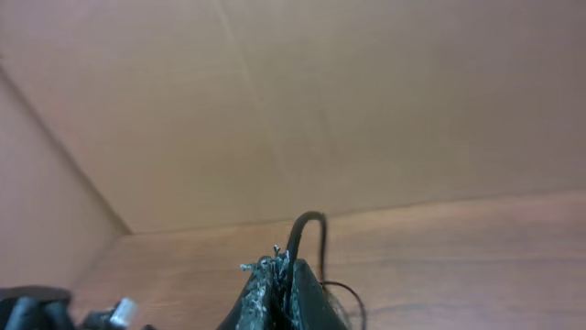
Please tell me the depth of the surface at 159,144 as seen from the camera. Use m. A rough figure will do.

Approximately 0.82 metres

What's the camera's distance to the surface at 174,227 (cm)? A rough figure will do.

Approximately 101 centimetres

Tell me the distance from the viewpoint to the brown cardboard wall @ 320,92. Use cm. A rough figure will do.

Approximately 62 centimetres

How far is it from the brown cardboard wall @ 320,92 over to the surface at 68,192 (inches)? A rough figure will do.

Approximately 36 inches

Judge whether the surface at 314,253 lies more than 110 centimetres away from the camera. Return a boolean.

False

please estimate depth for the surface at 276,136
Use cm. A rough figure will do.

Approximately 71 centimetres

